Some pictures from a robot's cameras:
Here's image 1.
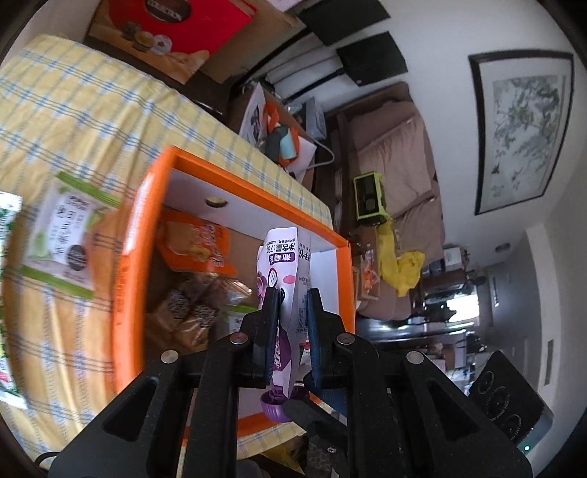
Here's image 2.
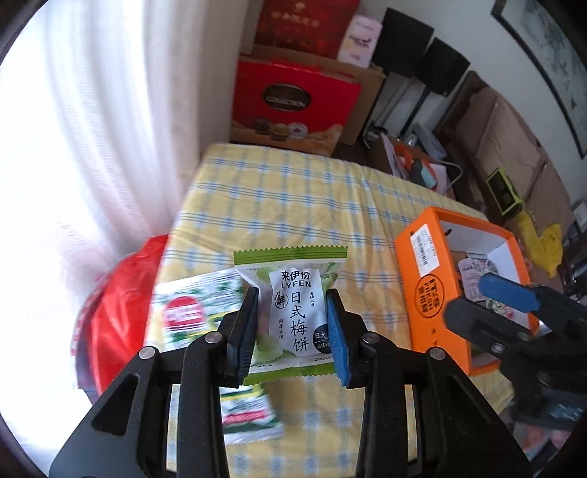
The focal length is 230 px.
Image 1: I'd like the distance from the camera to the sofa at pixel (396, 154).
80.3 cm.
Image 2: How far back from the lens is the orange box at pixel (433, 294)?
17.8 cm.
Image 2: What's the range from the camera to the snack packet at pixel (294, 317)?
10.0 cm.
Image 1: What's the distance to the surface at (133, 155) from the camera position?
15.0 cm.
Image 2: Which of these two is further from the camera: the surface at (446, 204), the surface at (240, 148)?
The surface at (446, 204).
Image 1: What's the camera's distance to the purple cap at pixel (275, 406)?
9.7 cm.
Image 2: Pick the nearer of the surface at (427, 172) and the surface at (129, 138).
The surface at (129, 138).
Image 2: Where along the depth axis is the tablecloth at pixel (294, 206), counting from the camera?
25.3 cm.
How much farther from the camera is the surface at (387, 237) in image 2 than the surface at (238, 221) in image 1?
5.3 cm.
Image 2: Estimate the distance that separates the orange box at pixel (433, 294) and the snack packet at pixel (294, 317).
15.4 cm.
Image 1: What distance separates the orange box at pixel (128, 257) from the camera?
9.5 cm.
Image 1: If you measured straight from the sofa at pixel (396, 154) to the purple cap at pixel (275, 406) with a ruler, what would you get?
93.0 cm.
